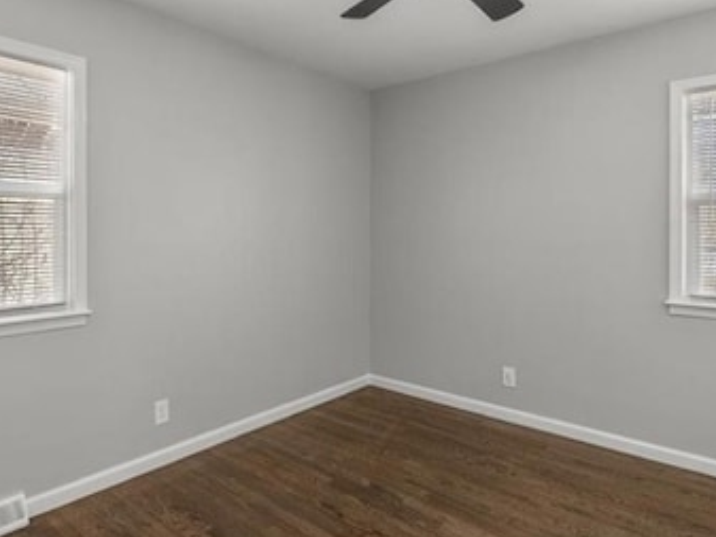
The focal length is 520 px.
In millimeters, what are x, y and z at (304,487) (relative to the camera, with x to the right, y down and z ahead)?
(-295, 1122, 2755)

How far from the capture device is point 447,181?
3.94 m

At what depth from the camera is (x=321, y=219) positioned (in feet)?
13.0

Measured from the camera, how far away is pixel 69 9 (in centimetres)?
234

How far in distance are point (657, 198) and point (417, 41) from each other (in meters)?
1.70

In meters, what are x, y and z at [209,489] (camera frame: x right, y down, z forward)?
(-0.78, 1.13, 2.70)

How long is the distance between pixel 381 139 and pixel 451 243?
1.09 m

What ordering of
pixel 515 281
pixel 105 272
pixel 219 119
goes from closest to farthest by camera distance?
pixel 105 272 < pixel 219 119 < pixel 515 281

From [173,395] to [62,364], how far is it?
2.28 ft

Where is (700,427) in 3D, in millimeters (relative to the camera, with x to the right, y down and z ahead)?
(1850, 857, 3072)

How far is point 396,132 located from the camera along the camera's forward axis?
4.21 metres

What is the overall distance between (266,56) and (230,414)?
7.88 feet

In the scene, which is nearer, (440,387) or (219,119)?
(219,119)

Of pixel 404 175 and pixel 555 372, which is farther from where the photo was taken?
pixel 404 175

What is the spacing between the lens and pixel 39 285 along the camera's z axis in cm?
236

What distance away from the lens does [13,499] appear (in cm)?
229

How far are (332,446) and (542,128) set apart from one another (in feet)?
8.06

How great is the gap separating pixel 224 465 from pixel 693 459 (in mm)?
2593

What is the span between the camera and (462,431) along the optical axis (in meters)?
3.55

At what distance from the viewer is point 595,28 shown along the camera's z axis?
309cm

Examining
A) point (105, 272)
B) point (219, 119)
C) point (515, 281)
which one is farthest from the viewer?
point (515, 281)

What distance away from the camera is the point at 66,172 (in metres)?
2.39
